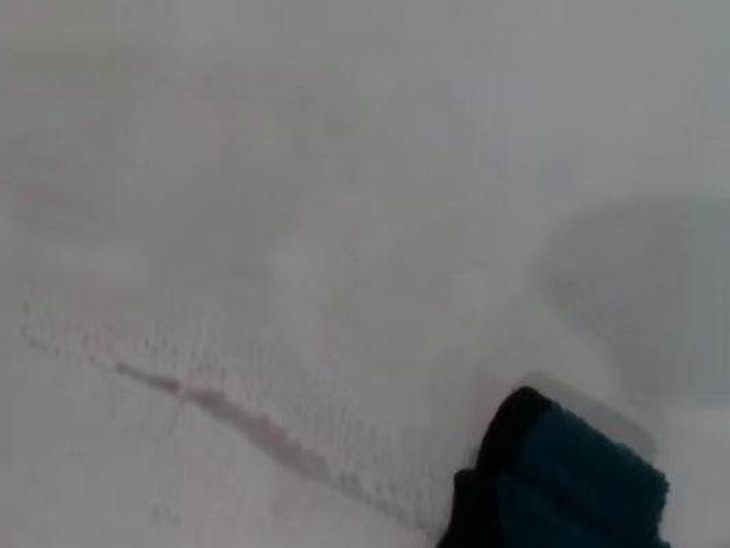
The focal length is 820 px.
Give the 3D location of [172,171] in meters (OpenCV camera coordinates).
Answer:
(-0.056, -0.030, 0.240)

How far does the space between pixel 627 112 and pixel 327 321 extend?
10.7 cm

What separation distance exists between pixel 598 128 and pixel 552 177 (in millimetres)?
21

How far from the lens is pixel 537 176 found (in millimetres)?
237

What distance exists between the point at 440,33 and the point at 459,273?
7.7 centimetres

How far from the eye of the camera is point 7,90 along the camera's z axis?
248 millimetres

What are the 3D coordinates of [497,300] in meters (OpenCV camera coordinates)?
(0.037, 0.007, 0.227)

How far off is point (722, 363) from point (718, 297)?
0.018 meters

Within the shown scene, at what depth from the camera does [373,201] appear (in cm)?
23.7

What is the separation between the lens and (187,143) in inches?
9.56

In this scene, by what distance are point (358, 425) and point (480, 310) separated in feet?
0.150

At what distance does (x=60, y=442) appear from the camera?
219 millimetres

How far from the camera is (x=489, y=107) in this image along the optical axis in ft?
0.801

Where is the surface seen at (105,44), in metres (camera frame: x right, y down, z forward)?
(-0.079, -0.070, 0.252)

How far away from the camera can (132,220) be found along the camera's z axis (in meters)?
0.236

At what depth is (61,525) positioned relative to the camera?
21.3cm

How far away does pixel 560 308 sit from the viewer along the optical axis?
22.5 centimetres

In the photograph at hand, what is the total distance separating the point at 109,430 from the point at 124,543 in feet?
0.095
